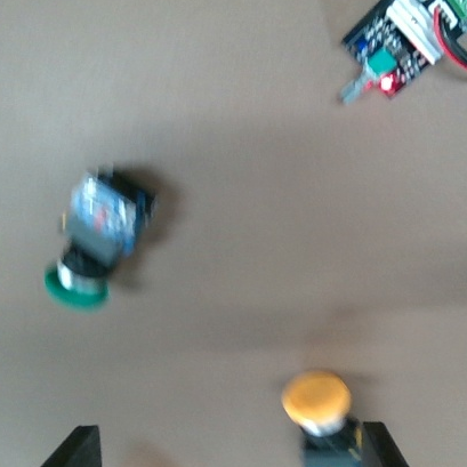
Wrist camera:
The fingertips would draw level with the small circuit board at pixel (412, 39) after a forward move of 3.9 cm.
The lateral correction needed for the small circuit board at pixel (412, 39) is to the right.
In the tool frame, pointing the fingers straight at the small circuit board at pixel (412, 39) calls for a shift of 7.5 cm right and 15.7 cm up.
